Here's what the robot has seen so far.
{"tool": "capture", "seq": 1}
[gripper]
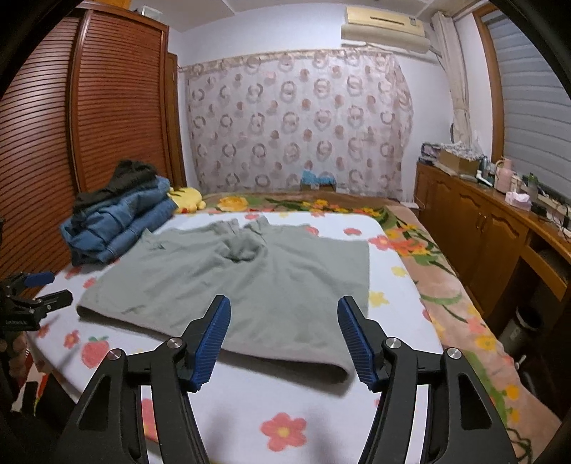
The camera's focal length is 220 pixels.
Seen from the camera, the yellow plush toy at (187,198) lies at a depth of 123.2cm.
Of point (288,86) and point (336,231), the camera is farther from point (288,86).
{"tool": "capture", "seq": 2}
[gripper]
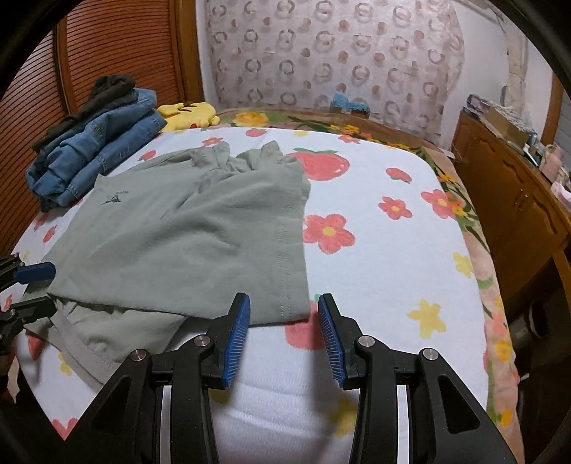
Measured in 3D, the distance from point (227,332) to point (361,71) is 199.6cm.
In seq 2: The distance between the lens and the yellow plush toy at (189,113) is 92.7cm.
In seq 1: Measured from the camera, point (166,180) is 50.1cm away.
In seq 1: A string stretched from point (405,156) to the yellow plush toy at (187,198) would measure 188.7cm.
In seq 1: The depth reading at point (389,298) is 26.1cm.
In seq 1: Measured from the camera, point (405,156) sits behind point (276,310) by 155.4cm.
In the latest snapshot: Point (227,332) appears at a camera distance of 8.5cm.
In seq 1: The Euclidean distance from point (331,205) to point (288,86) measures 129.2cm.
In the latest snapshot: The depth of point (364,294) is 15.0cm.
